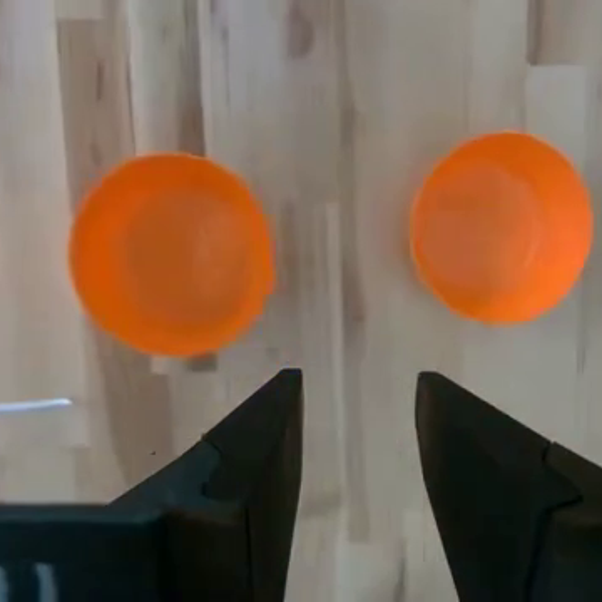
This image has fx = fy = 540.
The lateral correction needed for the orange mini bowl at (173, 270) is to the left.
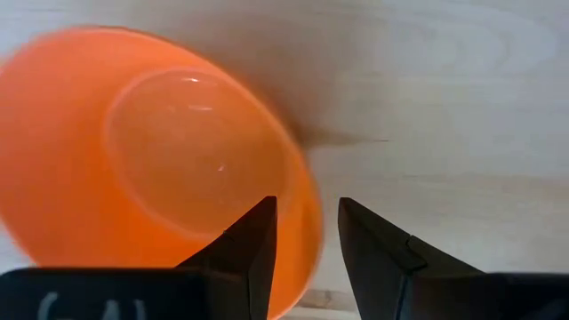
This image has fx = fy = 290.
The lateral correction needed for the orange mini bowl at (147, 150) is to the left.
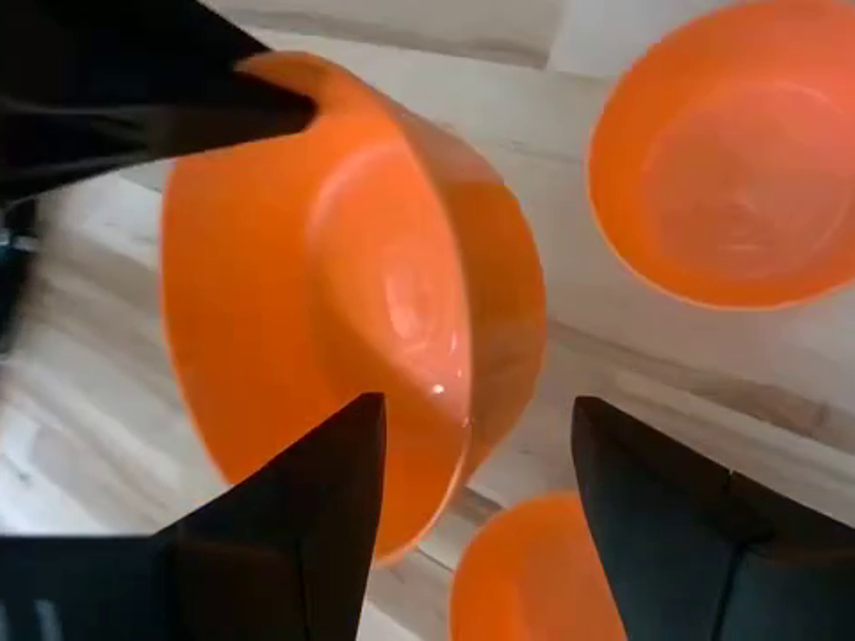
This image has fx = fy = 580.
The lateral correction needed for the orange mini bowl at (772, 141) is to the right.
